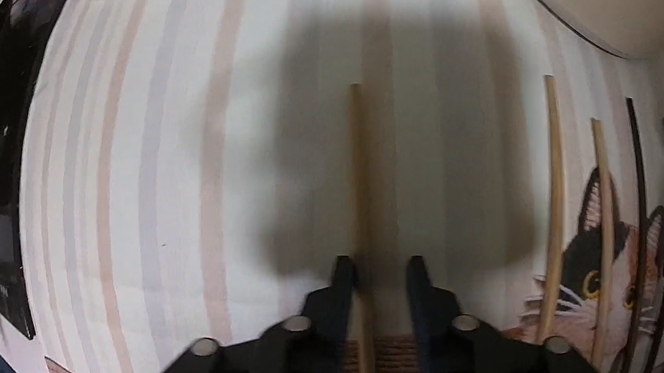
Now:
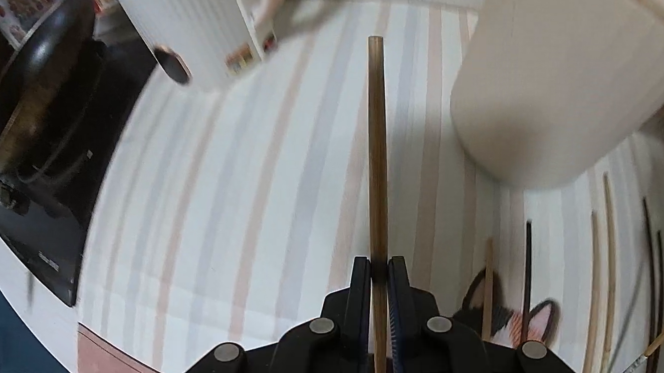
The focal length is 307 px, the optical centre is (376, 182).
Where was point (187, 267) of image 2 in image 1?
[126, 249]
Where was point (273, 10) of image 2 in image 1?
out of view
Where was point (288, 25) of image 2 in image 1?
out of view
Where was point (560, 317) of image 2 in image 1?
out of view
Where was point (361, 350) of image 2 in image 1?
on the gripper
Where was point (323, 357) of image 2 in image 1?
on the gripper
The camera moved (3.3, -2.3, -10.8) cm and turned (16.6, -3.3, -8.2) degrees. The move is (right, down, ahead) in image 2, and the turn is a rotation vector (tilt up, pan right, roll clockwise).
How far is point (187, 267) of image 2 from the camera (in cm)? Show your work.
In image 1: (126, 249)
Lens distortion: too large to triangulate
Estimated depth ~ 22.2 cm
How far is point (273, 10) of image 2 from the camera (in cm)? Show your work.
In image 1: out of view, so can't triangulate
Estimated depth ~ 24.4 cm
